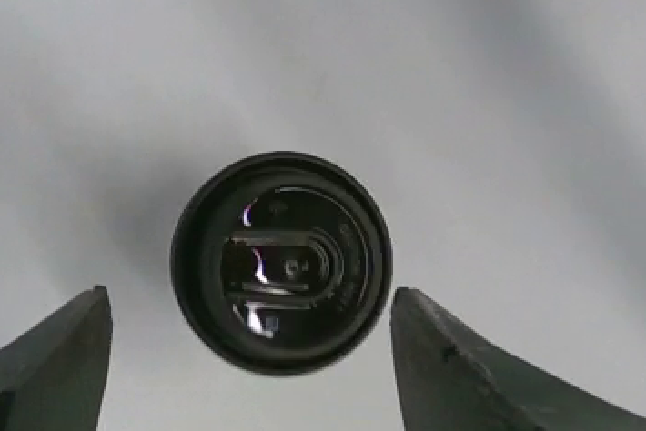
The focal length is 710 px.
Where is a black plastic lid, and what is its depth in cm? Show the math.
Pixel: (281, 257)
Edge pixels: (281, 153), (281, 373)
Size in the image = 373 - 153 = 220 px
Actual size ≈ 8.7 cm
Distance from the camera = focal length × actual size / size in the image = 710 × 8.7 / 220 = 28.1 cm
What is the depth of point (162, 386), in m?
0.364
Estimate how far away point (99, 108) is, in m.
0.370
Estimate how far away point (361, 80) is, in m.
0.410
